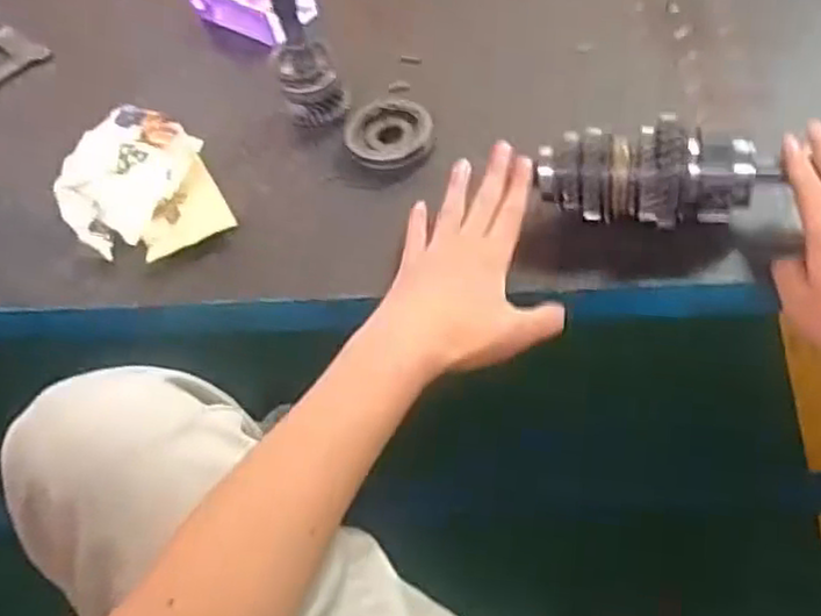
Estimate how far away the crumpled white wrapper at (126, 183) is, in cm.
61.4
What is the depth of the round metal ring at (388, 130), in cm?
64.1
